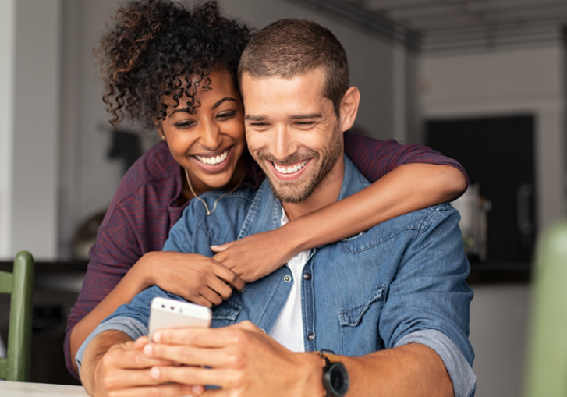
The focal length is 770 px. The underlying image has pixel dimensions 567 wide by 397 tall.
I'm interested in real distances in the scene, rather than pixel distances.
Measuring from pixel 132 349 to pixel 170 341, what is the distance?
0.11 metres

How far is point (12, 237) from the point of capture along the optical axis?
3.91 metres

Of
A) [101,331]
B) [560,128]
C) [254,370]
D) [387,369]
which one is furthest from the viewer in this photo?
[560,128]

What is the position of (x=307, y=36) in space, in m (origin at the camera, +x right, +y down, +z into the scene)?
(0.05, -0.32, 1.50)

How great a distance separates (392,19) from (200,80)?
6.28 meters

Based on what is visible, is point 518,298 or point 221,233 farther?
point 518,298

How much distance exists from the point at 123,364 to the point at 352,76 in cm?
628

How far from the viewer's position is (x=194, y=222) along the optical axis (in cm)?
167

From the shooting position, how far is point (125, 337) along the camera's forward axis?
1.36 metres

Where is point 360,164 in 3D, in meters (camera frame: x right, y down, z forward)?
(0.18, -0.08, 1.74)

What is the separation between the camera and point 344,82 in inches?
61.6

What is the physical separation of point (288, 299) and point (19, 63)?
9.68 feet

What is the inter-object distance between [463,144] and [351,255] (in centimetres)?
708

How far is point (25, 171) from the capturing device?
4004mm

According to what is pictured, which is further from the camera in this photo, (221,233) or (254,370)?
(221,233)

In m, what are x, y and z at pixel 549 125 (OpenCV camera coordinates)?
(2.67, -0.73, 7.75)

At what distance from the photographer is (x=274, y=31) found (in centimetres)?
152

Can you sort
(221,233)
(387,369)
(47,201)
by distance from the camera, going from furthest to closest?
(47,201)
(221,233)
(387,369)

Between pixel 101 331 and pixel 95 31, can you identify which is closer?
pixel 101 331

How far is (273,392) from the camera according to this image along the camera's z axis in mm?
969

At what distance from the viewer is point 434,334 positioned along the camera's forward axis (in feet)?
4.14

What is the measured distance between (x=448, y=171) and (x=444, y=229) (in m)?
0.14

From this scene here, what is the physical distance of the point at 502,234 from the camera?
7.97m
